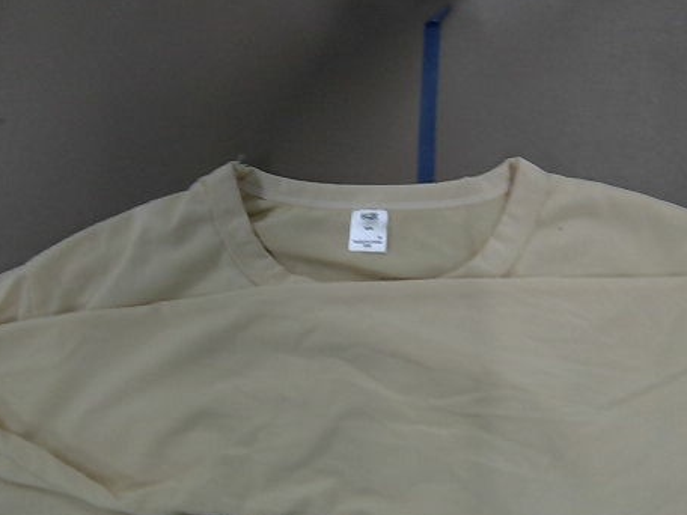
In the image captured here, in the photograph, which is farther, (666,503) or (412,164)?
(412,164)

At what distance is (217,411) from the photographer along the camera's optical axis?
1.193ft

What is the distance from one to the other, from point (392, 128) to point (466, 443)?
180 millimetres

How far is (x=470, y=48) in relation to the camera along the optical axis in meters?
0.411

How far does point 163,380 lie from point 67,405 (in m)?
0.054

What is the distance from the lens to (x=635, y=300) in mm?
358

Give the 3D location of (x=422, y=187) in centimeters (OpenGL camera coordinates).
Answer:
(4.4, 3.9, -38.9)

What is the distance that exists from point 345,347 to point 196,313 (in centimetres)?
8.5

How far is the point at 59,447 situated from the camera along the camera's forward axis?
14.48 inches

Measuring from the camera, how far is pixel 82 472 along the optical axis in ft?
1.187

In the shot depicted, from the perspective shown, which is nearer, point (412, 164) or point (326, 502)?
point (326, 502)

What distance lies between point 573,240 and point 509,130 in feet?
0.239

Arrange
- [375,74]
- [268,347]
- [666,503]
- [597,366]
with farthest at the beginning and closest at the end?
[375,74] > [268,347] > [597,366] > [666,503]

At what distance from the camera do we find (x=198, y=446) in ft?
1.176

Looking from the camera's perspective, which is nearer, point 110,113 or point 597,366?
point 597,366

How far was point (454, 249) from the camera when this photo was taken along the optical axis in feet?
1.238

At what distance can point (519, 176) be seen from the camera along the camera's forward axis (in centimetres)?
38.4

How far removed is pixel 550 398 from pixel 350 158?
6.70 inches

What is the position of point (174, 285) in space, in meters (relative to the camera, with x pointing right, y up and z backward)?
(-0.095, -0.016, -0.390)

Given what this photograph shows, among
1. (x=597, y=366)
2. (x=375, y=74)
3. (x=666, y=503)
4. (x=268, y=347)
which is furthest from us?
(x=375, y=74)

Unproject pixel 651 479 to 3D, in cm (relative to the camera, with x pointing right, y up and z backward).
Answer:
(14.7, -10.6, -32.8)

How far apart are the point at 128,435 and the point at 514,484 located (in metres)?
0.198

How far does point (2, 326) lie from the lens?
39.5cm
